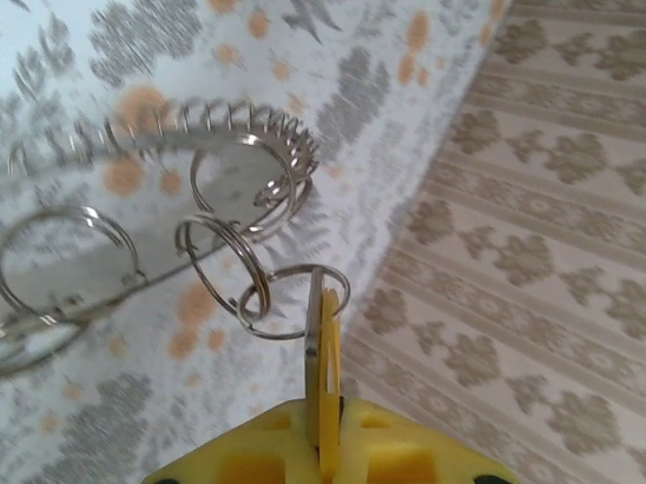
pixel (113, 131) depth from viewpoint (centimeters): 30.4
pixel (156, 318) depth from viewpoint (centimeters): 38.8
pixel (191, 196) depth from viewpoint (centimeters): 36.8
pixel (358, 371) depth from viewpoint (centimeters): 65.5
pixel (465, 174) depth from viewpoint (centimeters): 64.5
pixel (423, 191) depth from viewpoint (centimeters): 67.2
